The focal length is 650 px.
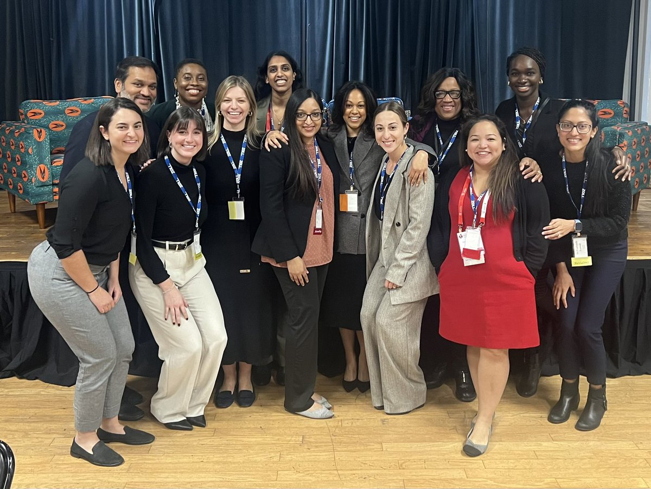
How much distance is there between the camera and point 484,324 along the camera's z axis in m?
2.63

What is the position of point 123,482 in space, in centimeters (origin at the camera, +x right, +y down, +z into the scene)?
(-75, 89, 245)

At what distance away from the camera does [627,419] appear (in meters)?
2.93

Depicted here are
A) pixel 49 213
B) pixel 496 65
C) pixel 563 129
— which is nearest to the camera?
pixel 563 129

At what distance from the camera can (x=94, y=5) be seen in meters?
6.34

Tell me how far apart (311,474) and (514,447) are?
86 centimetres

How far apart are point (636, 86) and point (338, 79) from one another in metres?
2.99

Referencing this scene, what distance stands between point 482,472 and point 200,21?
16.9ft

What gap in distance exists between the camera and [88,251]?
239cm

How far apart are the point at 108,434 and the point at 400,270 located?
4.61 feet

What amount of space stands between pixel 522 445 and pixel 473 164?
1180 mm

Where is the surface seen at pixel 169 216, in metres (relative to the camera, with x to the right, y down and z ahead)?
(-0.64, -0.11, 2.68)

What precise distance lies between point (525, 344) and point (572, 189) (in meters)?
0.70

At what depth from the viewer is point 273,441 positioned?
109 inches

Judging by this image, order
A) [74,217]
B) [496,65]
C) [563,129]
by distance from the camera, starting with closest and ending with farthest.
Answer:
1. [74,217]
2. [563,129]
3. [496,65]

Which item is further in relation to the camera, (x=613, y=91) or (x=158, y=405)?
(x=613, y=91)

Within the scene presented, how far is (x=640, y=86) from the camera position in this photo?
6.55 m

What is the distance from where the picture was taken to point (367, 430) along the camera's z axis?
2.87 meters

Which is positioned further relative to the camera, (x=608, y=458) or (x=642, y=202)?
(x=642, y=202)

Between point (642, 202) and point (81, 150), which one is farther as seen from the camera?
point (642, 202)

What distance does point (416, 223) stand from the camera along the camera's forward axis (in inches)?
110

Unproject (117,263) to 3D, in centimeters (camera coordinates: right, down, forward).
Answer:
(-81, 7, 255)

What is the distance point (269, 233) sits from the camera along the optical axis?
111 inches
